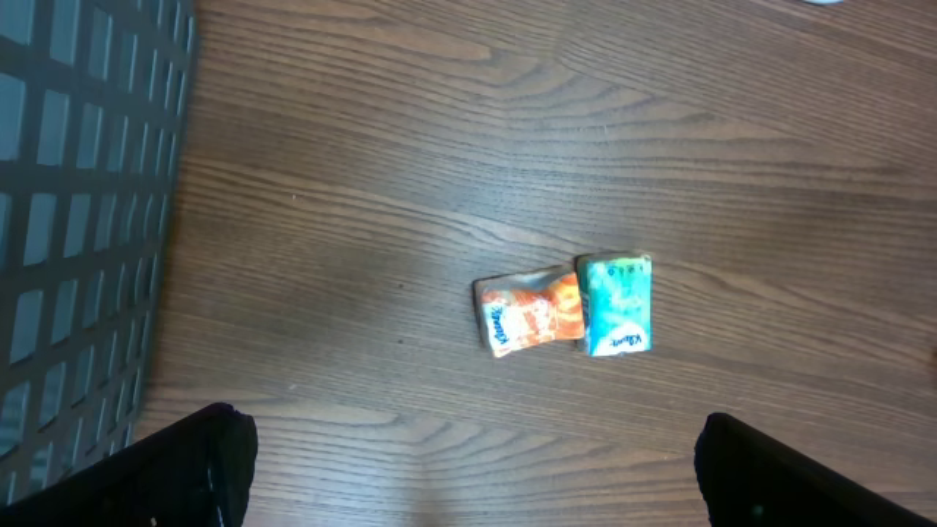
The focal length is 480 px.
Prompt: Turn this picture through a full turn: is the green packet at column 612, row 273 then on the left or right of it?
Response: right

Prompt: Reading the photo left to right like a line of English text, do you come to the green packet at column 612, row 273 before or after the photo's centre?
Response: after

